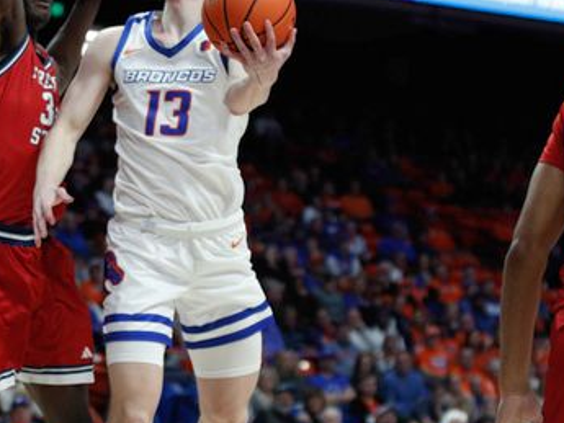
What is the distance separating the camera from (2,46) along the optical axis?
590 centimetres

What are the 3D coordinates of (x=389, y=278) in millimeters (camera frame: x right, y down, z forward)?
(1342, 837, 20200)

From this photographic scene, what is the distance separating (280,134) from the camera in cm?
2352

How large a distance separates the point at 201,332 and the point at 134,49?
1083 mm

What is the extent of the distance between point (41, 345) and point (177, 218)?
0.72 m

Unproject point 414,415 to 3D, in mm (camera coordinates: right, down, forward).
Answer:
(1281, 1981, 15684)

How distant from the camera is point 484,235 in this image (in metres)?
23.7

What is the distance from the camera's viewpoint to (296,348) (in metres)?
17.3

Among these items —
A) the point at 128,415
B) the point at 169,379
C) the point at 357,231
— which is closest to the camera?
the point at 128,415

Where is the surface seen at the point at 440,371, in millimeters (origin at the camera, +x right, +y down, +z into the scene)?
(1718, 1739, 17585)

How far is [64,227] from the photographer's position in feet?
57.7

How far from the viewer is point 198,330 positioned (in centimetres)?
603

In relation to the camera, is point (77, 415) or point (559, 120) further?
point (77, 415)

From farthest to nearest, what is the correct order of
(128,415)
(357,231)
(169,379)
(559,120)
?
(357,231), (169,379), (128,415), (559,120)

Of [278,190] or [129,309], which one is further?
[278,190]

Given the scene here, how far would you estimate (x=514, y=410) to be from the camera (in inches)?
169

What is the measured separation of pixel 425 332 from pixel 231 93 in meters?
13.1

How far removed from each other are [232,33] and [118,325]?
3.74 ft

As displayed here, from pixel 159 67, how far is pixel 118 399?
1.23m

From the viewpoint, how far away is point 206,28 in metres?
5.57

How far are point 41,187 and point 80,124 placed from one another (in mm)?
340

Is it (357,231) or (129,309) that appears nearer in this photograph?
(129,309)

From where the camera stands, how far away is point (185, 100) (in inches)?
232
